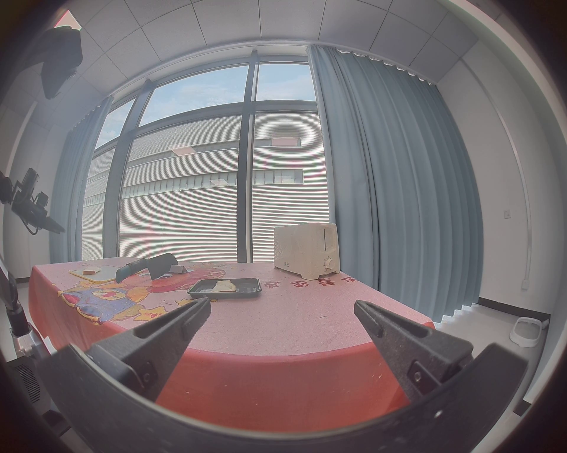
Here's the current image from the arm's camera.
Estimate the camera's range to point [209, 226]. A rough figure will do. Reply in plain English. 1078 millimetres, roughly.
What's the range from the camera to the facade at [284, 200]? A rough figure will do. Reply in plain English. Depth: 1076 millimetres.
What is the depth value of point [231, 219]? A rough figure will do. Reply in plain English. Maybe 1077 millimetres.
Work out how far point [156, 132] is from the camera's viewpoint. A rough figure will do. Reply in plain English. It's about 1142 millimetres away.
Hey, which is nearer the camera, point [326, 207] or point [246, 288]? Reply in plain English. That's point [246, 288].
